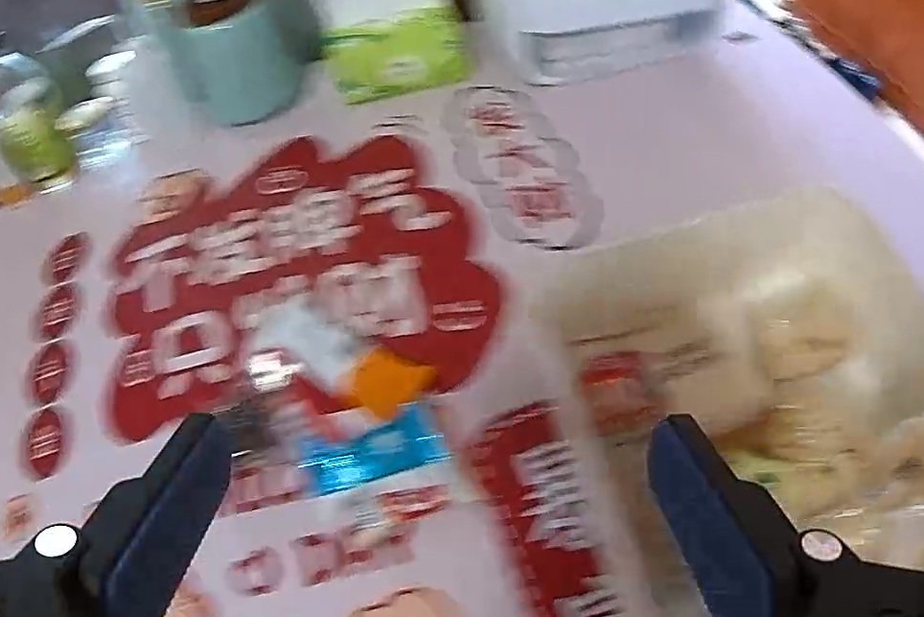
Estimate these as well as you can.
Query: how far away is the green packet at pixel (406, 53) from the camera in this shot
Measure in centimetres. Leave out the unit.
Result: 54.5
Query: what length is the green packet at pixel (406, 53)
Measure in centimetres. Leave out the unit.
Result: 13.4
